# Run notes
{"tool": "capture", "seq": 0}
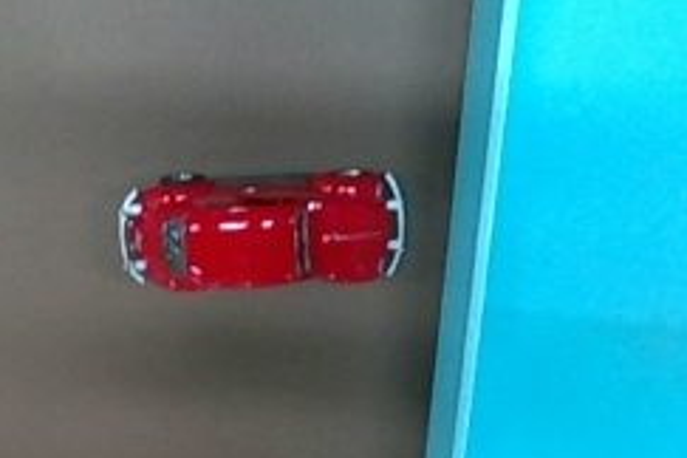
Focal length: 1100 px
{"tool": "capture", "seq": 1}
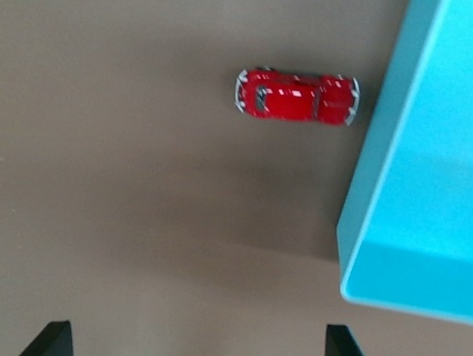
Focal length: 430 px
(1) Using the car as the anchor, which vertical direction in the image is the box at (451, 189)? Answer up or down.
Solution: down
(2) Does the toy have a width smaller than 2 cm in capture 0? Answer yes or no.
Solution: no
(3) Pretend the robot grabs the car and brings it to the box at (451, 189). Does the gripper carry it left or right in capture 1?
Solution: right
